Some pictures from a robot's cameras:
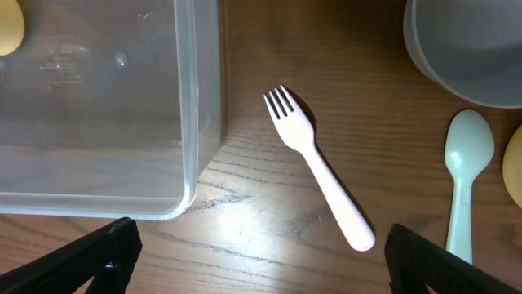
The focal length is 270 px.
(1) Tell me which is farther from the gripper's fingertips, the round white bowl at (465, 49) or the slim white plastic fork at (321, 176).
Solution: the round white bowl
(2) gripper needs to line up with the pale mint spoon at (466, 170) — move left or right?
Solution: right
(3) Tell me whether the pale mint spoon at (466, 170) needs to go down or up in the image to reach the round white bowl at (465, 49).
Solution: up
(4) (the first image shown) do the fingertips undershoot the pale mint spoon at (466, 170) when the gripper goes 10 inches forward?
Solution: no
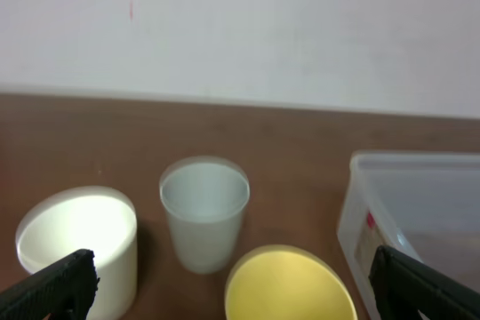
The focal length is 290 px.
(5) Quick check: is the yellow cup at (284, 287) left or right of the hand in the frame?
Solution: right
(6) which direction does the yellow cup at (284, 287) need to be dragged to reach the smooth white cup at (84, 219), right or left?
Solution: left
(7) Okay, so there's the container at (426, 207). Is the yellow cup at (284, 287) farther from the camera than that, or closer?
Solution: closer
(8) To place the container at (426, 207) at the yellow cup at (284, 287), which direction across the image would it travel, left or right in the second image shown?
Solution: left
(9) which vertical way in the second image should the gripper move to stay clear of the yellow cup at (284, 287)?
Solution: up
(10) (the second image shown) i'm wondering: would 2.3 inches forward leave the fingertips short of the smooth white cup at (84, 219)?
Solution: yes
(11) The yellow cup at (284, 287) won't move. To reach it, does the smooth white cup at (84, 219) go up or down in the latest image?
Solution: down
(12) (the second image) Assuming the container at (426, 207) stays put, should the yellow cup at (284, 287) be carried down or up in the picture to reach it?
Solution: up
